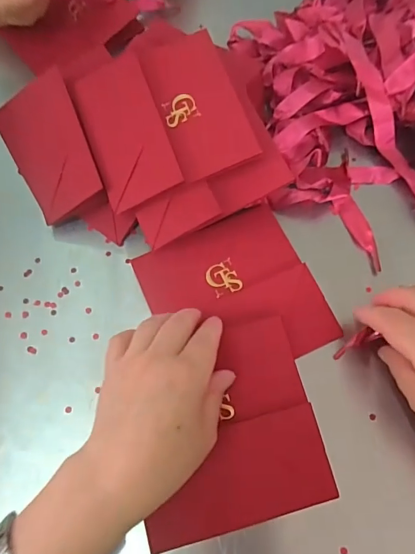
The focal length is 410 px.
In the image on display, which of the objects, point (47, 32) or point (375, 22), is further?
point (47, 32)

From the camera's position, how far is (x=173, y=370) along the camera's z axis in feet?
0.834

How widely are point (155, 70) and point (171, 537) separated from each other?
0.388 m

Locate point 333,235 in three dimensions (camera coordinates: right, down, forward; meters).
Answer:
(0.123, -0.041, 0.402)

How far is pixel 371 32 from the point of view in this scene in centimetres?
42.4

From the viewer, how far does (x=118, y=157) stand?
0.370 metres

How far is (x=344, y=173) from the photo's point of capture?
16.06 inches

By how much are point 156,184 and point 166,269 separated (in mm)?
75

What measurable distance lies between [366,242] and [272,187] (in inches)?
3.97

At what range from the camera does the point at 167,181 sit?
1.178ft

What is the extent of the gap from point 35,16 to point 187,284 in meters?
0.364

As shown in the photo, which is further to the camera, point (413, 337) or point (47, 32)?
point (47, 32)

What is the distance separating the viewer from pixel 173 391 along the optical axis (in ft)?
0.814

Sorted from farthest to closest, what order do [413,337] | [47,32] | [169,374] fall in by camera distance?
[47,32] → [413,337] → [169,374]

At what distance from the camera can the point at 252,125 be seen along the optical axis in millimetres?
364

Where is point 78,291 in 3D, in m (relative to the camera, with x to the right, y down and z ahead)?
(-0.116, 0.013, 0.372)

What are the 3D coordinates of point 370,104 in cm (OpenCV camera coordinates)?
(16.1, -17.0, 40.4)

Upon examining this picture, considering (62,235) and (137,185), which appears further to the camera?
(62,235)

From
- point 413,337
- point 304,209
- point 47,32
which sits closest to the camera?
point 413,337

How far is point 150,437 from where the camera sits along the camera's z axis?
0.237 m

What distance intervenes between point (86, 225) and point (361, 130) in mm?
290

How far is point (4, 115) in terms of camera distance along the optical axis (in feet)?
1.383

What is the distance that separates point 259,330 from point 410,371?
114mm
